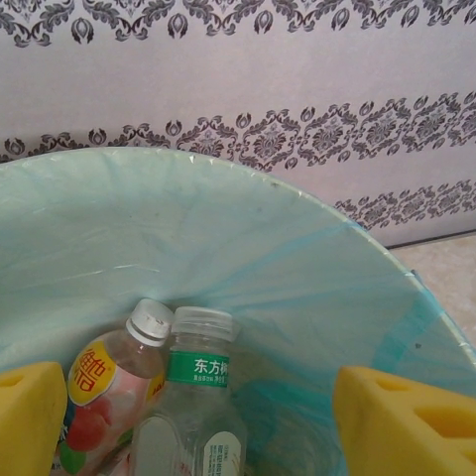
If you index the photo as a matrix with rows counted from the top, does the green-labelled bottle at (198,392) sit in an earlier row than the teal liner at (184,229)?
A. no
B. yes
A
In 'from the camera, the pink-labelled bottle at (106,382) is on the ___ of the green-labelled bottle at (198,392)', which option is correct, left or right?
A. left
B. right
A
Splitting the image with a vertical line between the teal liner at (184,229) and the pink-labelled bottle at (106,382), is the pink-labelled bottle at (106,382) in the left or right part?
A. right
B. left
B
